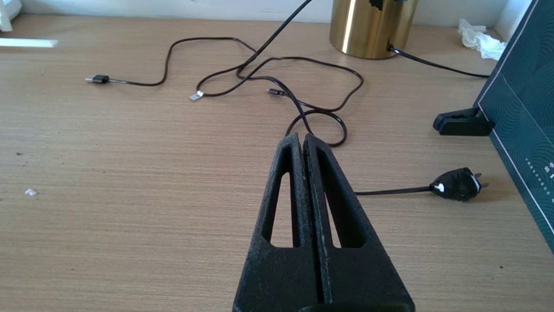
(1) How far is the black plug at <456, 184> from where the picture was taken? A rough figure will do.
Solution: ~35 cm
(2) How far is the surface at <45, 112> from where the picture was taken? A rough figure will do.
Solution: ~42 cm
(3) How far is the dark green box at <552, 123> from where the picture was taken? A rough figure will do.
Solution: ~32 cm
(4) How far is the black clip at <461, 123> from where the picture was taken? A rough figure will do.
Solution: ~41 cm
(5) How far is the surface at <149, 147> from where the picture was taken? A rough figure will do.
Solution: ~38 cm
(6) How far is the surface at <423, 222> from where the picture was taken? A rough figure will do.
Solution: ~33 cm
